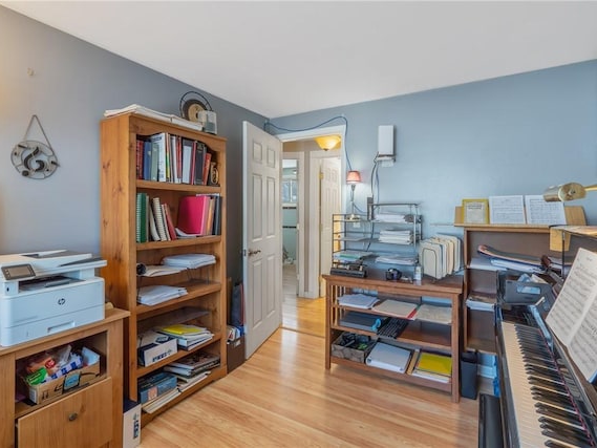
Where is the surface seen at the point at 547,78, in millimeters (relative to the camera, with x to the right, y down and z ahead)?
(1680, -983, 1967)

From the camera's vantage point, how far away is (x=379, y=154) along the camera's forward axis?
248 centimetres

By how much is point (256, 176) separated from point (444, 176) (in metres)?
1.53

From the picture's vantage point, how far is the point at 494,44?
1.69 m

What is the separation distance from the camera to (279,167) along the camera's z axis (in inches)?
119

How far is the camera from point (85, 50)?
1.78 metres

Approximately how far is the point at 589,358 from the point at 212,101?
2.69 meters

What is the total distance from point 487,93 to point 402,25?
1.05 metres

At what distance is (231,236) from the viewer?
2789mm

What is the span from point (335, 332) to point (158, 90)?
2.24 m

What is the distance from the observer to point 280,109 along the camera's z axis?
2.91 meters

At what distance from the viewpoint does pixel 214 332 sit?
226cm

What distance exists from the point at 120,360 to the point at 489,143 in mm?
2686

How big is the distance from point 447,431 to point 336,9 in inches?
89.7

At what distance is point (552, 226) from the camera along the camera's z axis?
5.45 feet

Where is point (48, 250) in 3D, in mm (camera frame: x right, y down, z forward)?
(-1309, 138, 1664)

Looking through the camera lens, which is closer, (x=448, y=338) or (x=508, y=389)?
(x=508, y=389)

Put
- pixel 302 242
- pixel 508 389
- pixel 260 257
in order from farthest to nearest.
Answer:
pixel 302 242 → pixel 260 257 → pixel 508 389

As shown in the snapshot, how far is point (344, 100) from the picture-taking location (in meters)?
2.61

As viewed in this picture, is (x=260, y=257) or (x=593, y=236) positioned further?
(x=260, y=257)

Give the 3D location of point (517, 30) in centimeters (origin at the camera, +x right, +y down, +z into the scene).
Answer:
(116, -102, 155)

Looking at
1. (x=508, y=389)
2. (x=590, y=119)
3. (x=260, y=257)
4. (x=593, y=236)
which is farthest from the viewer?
(x=260, y=257)
